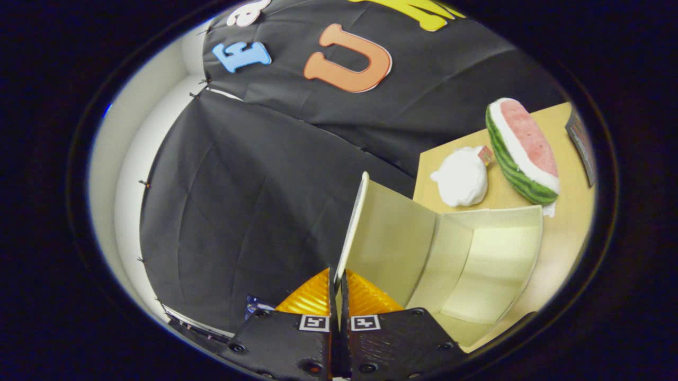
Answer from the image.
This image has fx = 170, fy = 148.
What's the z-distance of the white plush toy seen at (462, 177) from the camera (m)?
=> 0.336 m.
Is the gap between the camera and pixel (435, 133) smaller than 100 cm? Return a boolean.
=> True
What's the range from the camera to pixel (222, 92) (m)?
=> 0.700 m.
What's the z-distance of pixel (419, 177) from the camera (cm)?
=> 68.5 cm.
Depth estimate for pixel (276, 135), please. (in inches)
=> 31.6 in.
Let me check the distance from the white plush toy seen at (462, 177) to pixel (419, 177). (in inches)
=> 13.9 in.
